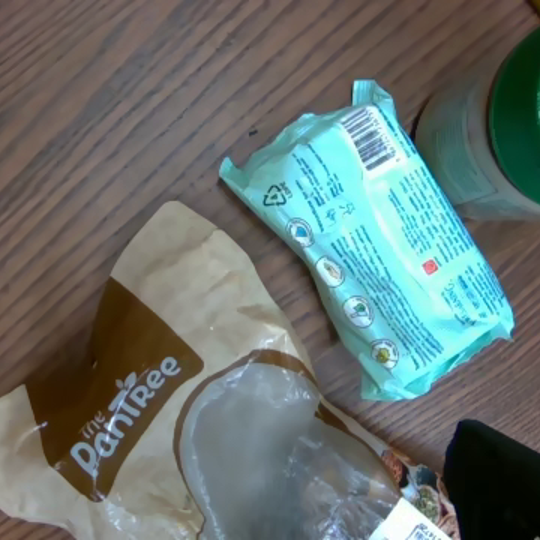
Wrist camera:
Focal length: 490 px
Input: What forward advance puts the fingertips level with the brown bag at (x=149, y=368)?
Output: Still 8cm.
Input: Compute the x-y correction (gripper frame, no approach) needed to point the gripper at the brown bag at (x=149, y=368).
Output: The gripper should go 2cm left and 4cm down.
